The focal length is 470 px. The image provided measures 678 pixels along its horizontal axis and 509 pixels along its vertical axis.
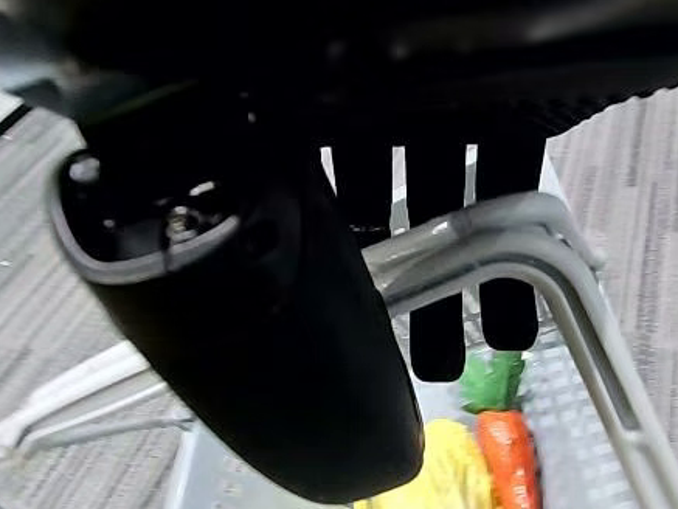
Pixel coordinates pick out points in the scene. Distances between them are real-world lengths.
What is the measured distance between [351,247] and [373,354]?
0.02 metres

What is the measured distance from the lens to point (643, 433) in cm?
9.8

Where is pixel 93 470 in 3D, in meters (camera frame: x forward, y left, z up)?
(0.778, 0.387, -0.347)

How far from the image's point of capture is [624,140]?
825mm

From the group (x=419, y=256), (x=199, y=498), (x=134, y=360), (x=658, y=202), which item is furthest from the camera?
(x=658, y=202)

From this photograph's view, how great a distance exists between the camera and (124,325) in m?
0.06

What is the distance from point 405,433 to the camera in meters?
0.08

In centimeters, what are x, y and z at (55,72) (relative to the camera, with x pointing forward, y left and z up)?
(6.0, 3.2, 2.1)

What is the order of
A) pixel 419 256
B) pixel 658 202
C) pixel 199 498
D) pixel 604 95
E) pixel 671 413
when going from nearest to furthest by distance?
1. pixel 604 95
2. pixel 419 256
3. pixel 199 498
4. pixel 671 413
5. pixel 658 202

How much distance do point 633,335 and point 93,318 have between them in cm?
104.2

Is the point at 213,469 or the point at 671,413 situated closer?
the point at 213,469

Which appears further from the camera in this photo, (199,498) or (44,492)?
(44,492)

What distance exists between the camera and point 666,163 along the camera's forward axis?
753 millimetres

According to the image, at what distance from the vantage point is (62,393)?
153mm

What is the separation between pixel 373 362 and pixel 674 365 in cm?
63.2

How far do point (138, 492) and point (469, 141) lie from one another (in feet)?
2.61

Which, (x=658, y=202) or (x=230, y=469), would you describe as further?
(x=658, y=202)

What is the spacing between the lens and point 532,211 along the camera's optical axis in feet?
0.28

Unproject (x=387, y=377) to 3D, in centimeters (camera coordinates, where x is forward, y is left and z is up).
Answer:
(7.2, -0.8, -1.9)

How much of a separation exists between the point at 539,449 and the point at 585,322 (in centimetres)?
30.9

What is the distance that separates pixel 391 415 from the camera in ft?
0.25

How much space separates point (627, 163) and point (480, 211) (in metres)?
0.86

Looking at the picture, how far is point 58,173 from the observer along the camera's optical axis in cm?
6.6
